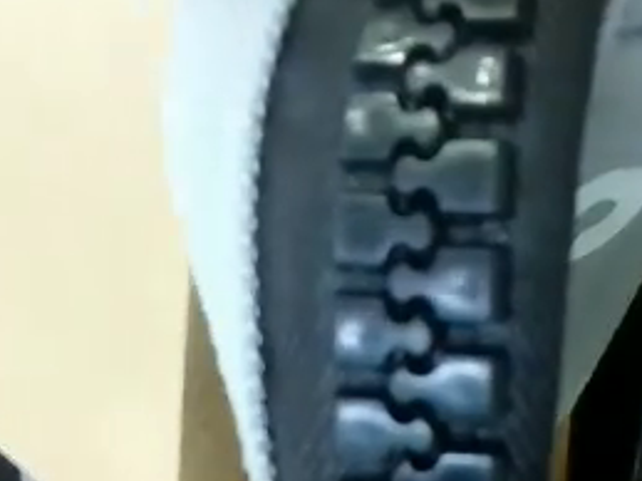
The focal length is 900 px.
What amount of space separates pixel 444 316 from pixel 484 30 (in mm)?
22

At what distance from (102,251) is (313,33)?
15.7 cm

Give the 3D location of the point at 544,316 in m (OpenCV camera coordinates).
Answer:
(0.017, 0.006, 0.068)

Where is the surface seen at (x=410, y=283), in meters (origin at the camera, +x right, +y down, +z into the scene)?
(0.007, 0.003, 0.067)

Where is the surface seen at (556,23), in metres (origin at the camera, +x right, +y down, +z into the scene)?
(0.018, -0.017, 0.065)

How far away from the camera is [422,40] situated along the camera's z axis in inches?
2.56

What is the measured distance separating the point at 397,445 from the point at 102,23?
0.155 metres

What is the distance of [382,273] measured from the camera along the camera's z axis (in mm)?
68

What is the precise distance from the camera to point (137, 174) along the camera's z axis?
20.1 cm

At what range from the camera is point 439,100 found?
6.5 centimetres

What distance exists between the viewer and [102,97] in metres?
0.204

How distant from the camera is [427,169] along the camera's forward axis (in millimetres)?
66

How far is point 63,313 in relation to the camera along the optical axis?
23.2cm

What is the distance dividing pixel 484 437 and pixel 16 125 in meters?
0.192

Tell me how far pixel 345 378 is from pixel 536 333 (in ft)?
0.051

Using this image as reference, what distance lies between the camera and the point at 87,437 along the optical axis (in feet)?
0.785

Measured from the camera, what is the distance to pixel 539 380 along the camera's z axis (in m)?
0.069
